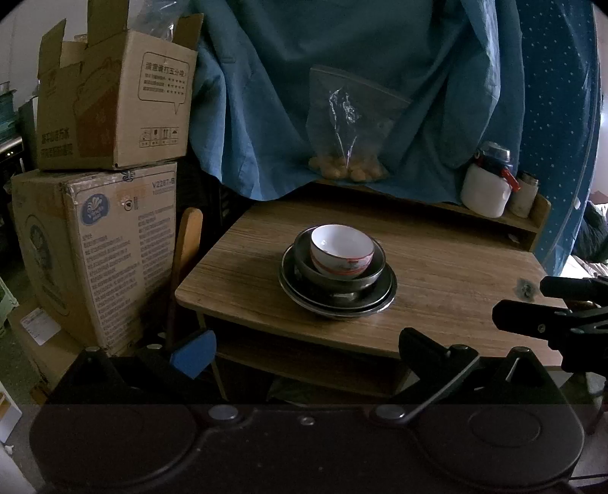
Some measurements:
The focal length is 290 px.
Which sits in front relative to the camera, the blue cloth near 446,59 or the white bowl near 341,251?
The white bowl.
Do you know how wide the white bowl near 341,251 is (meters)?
About 0.081 m.
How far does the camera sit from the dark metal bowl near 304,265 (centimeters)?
About 34.8 cm.
